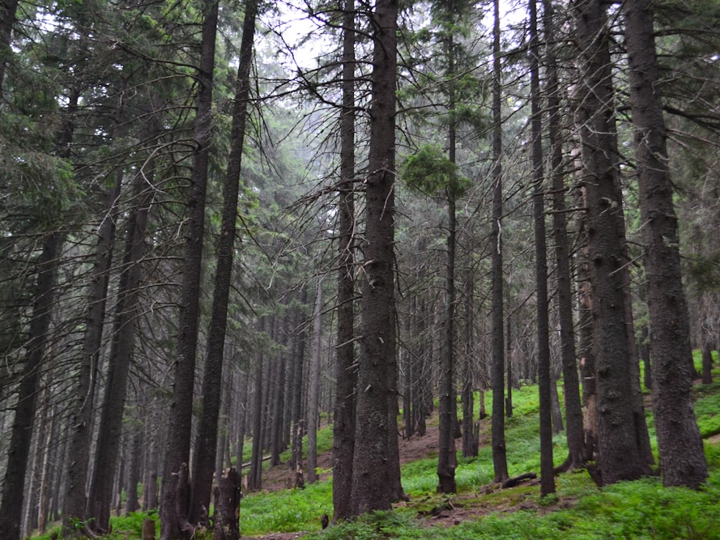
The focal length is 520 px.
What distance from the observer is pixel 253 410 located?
40.7m

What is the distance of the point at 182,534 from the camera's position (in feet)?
27.0

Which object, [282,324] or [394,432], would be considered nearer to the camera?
[394,432]

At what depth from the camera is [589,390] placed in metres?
12.9

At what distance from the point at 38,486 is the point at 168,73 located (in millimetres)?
34059

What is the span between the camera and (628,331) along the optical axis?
1148cm

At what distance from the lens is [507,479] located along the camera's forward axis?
12949mm

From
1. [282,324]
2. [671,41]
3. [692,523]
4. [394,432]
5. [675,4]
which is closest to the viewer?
[692,523]

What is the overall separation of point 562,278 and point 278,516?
9576 millimetres

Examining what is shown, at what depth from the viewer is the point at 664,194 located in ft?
22.3

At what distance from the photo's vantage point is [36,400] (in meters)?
13.2

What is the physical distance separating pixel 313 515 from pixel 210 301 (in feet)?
20.9

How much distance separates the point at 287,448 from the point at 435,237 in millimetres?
24316

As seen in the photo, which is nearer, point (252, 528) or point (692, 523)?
point (692, 523)

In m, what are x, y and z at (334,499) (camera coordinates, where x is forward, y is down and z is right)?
(8.79, 3.86, -0.44)

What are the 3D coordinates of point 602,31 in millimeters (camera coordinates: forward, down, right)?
(7939, -3610, 3671)

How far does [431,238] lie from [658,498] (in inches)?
553

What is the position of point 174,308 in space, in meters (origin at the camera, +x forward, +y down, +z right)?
(12.92, 0.96, -4.58)

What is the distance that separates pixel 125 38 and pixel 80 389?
7.80m

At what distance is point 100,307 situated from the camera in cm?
1339

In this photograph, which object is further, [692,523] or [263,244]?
[263,244]

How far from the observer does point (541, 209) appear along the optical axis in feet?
37.0

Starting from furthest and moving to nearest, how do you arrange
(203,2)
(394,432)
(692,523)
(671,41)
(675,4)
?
1. (671,41)
2. (394,432)
3. (203,2)
4. (675,4)
5. (692,523)
